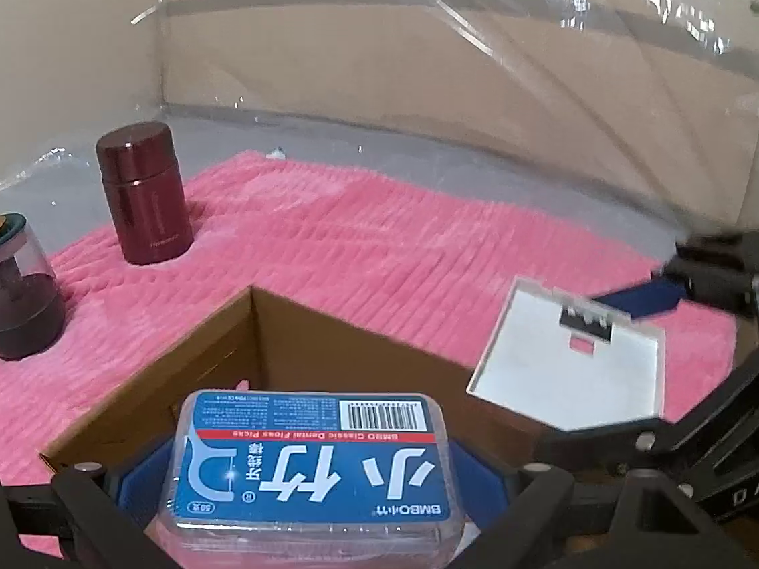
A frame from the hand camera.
The distance of the plastic-wrapped board at (494, 56) from the blue label at (309, 471) is about 97.8 cm.
Lengthwise, the blue label comes in at around 6.9 cm.
When the plastic-wrapped board and the blue label are compared by distance to the camera, the closer is the blue label.
Along the camera's viewing axis, the open cardboard box is 38.5 cm out.
